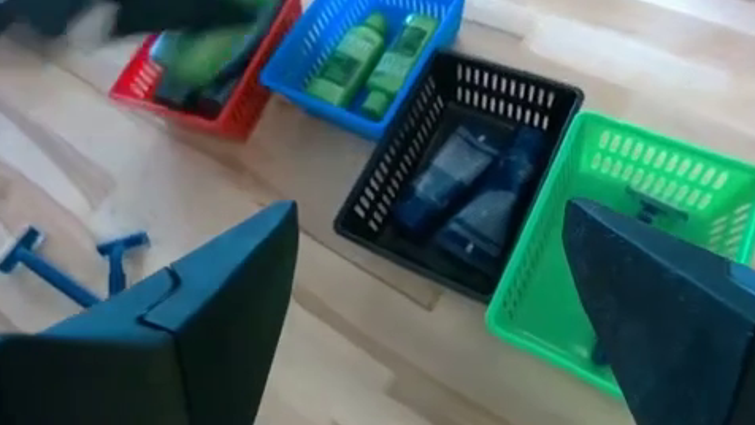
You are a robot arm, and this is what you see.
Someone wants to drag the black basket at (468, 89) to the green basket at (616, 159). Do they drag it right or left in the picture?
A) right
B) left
A
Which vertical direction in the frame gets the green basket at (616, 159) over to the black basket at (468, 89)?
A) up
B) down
A
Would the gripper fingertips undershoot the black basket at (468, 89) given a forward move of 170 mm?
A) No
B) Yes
B
